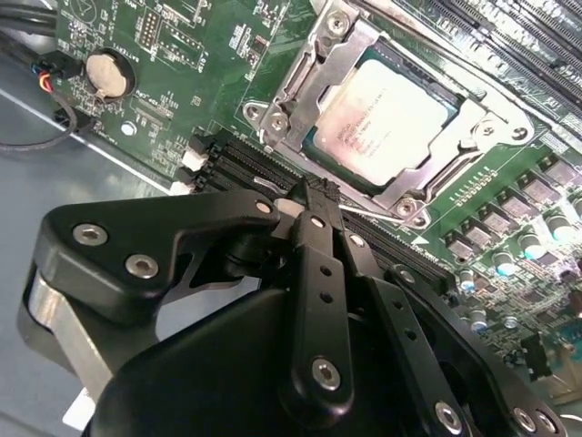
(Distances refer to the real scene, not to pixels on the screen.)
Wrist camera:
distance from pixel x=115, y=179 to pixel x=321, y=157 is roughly 10.6 cm
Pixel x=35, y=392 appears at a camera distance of 11.5 cm.
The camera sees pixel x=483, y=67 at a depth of 12.8 cm.
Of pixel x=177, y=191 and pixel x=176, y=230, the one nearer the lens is pixel x=176, y=230.
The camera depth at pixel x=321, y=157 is 16.2 cm.
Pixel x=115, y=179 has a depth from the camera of 18.4 cm.
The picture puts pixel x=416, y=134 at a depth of 14.2 cm.
